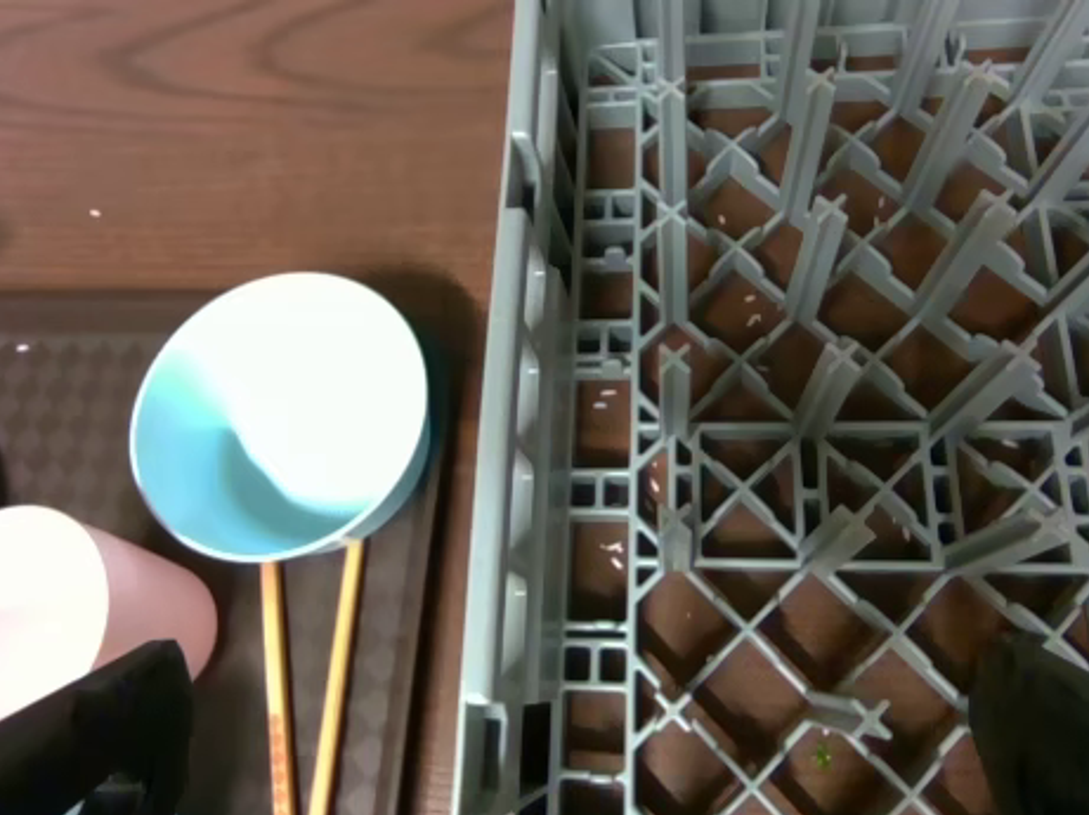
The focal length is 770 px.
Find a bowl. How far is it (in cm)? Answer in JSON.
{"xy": [277, 426], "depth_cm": 34.1}
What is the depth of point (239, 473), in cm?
33.1
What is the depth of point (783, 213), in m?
0.342
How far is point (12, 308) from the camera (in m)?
0.393
